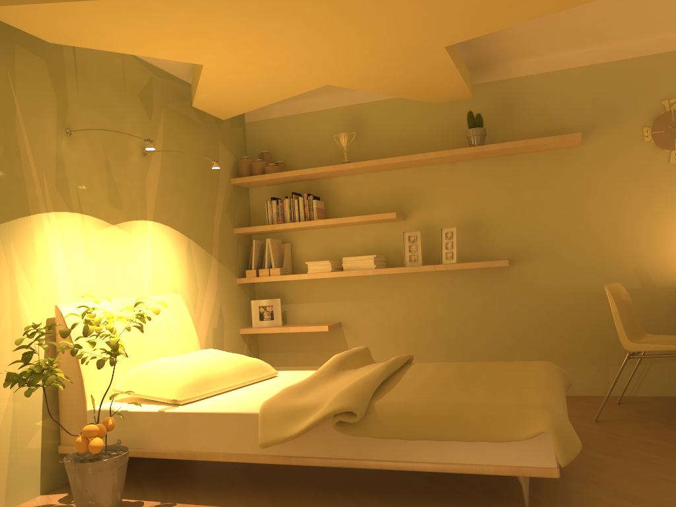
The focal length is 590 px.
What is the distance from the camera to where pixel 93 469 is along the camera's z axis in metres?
2.37

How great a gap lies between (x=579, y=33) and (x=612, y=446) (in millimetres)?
2540

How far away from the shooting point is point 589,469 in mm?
2628

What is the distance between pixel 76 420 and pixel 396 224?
2637 mm

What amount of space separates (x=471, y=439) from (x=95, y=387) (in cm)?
183

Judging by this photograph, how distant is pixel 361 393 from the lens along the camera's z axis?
7.62 feet

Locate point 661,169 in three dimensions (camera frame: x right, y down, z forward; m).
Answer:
(2.18, -0.56, 3.93)

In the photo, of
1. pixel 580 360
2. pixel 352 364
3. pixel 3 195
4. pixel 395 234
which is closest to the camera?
pixel 3 195

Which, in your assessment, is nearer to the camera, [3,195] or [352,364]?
[3,195]

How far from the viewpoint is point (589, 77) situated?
13.4ft

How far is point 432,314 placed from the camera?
175 inches

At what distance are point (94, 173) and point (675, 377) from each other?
386 cm

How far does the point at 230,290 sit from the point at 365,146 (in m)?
1.55

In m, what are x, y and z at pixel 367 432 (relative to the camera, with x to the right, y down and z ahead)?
(0.11, 0.68, 2.24)

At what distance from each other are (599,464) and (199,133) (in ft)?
10.9

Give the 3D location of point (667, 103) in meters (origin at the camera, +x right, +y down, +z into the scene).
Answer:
(2.21, -1.00, 3.92)

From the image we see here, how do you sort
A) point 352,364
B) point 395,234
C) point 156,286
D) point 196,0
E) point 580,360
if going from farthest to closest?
point 395,234, point 580,360, point 156,286, point 352,364, point 196,0

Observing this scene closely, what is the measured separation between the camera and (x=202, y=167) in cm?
431

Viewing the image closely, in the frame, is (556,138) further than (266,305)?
No

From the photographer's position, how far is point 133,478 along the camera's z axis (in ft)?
9.55

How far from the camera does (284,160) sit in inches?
192

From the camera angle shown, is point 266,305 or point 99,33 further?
point 266,305

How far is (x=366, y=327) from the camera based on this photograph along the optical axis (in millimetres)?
4606
